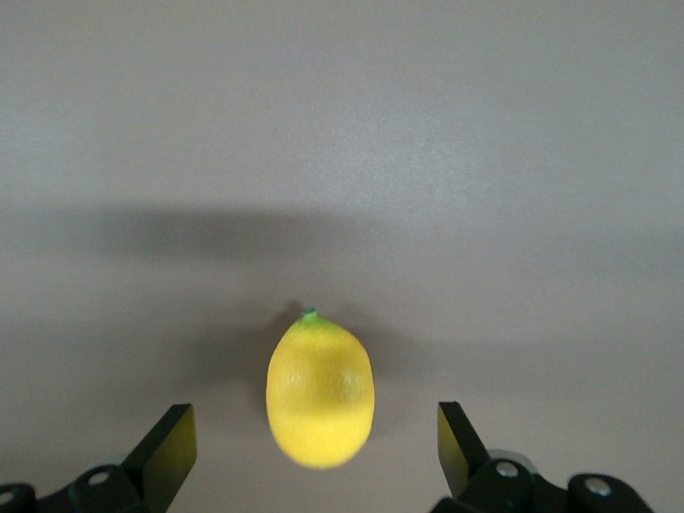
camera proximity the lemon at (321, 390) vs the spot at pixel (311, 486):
the lemon at (321, 390)
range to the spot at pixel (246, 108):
233 millimetres
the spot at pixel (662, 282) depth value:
256 millimetres
